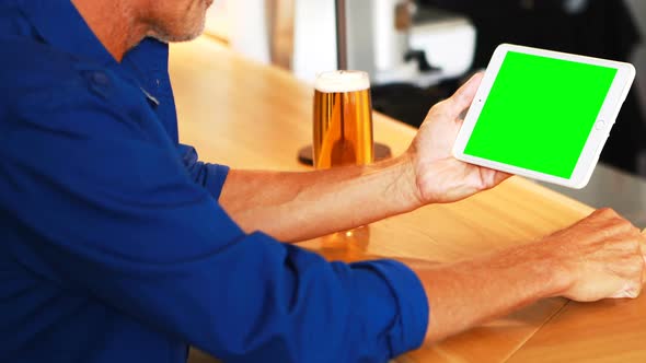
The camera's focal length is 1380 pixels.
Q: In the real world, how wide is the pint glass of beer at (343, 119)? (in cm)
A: About 7 cm.
